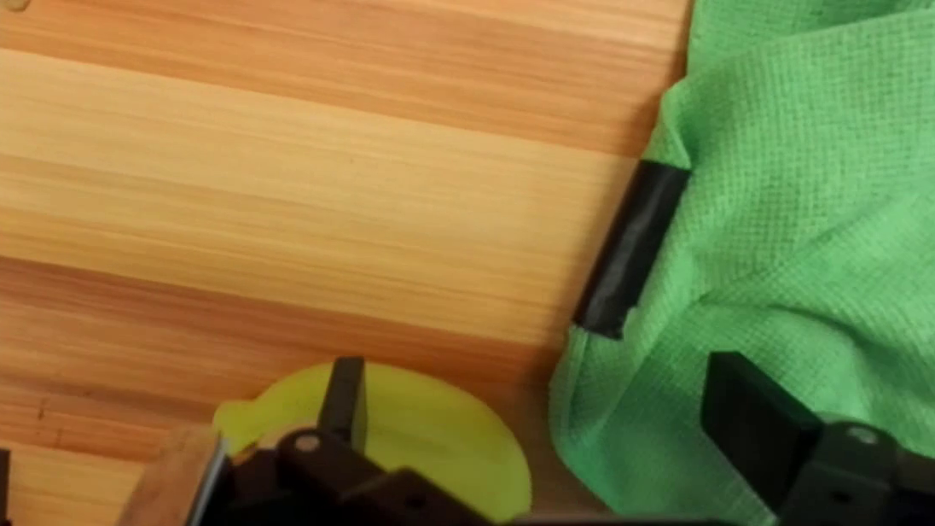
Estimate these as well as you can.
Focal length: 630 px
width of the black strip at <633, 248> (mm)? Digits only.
15
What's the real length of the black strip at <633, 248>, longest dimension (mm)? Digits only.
52
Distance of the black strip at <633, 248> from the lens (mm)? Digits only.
180
